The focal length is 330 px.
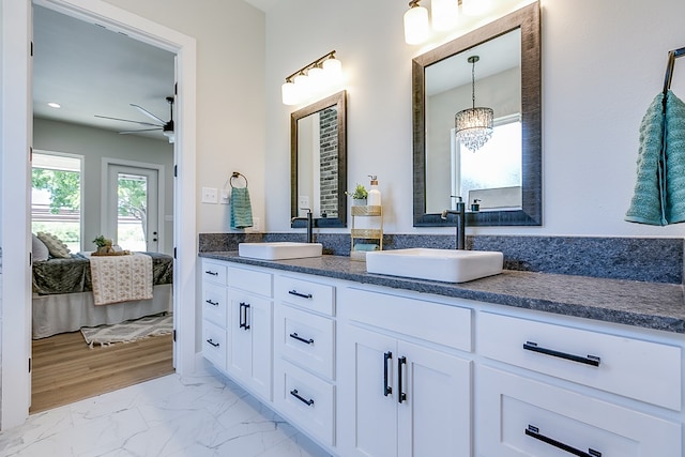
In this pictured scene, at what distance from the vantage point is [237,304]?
191 cm

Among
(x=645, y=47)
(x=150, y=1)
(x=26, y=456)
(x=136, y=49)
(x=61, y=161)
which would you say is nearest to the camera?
(x=645, y=47)

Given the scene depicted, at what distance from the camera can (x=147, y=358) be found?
2.60 meters

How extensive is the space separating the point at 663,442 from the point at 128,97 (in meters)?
5.38

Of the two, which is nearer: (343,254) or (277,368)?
(277,368)

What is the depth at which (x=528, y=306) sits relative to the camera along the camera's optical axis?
2.60 ft

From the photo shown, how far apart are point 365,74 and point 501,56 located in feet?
2.57

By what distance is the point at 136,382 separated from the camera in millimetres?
2178

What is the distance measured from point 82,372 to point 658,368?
10.0 feet

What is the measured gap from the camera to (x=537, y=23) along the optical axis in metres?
1.30

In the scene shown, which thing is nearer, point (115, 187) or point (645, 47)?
point (645, 47)

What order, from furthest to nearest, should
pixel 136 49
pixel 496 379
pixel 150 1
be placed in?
pixel 136 49, pixel 150 1, pixel 496 379

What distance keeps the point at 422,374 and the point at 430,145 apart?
3.51 ft

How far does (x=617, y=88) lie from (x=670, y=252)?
56cm

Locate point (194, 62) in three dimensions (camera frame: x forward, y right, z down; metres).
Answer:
(2.30, -1.02, -1.14)

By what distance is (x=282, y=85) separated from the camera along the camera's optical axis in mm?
2590

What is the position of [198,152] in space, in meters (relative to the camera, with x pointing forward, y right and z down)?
(2.35, -1.01, -0.53)

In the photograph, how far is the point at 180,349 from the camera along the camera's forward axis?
7.42ft

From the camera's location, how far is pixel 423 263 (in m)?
1.06

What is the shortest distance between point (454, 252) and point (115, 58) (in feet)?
12.3

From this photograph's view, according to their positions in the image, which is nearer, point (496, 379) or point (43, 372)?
point (496, 379)

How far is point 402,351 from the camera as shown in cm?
107

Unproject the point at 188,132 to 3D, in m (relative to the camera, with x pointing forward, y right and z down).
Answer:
(2.28, -1.05, -0.66)
